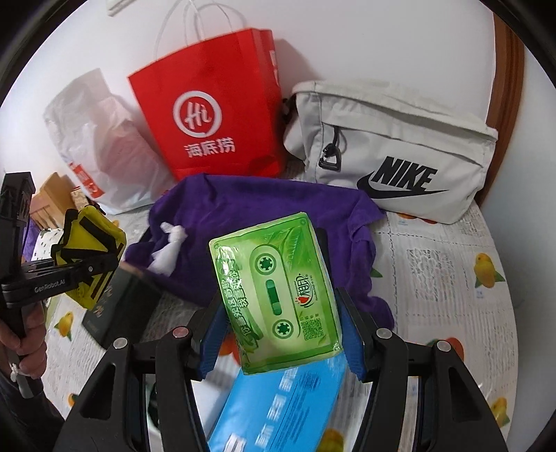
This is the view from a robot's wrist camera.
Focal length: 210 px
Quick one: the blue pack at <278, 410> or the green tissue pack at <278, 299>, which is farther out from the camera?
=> the blue pack
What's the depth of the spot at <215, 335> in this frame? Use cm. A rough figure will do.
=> 8 cm
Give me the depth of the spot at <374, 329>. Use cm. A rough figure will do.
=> 8 cm
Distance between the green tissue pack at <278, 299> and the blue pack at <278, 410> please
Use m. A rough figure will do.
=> 0.11 m
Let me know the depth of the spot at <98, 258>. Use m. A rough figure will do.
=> 0.16 m
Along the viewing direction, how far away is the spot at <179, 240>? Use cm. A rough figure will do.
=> 30 cm
